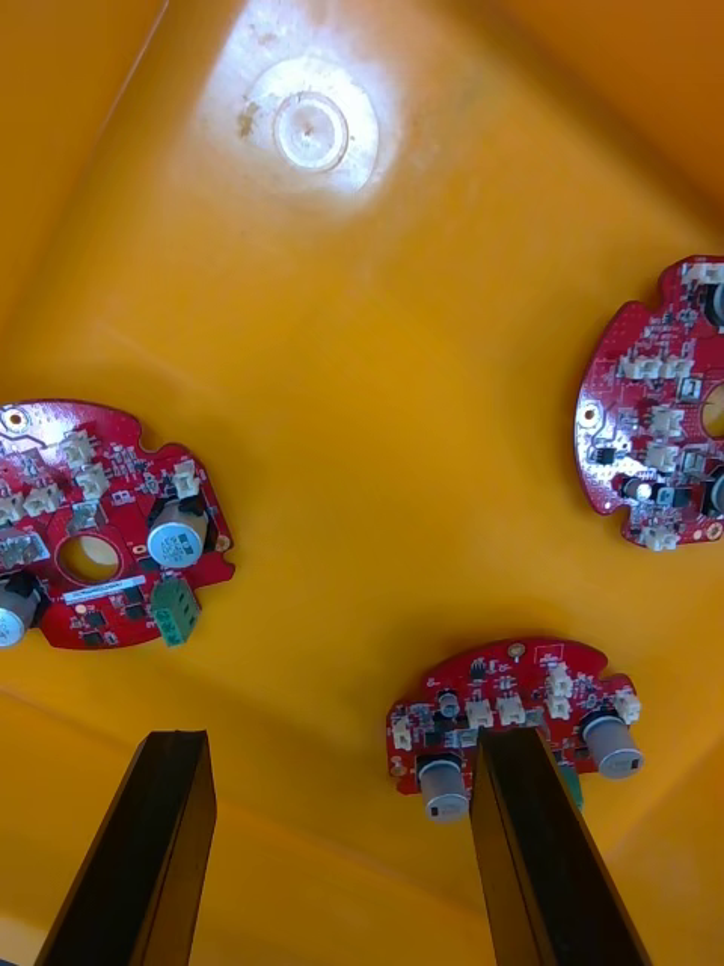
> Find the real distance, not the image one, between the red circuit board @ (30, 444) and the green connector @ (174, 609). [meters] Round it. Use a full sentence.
distance from the red circuit board @ (30, 444) to the green connector @ (174, 609) is roughly 0.06 meters
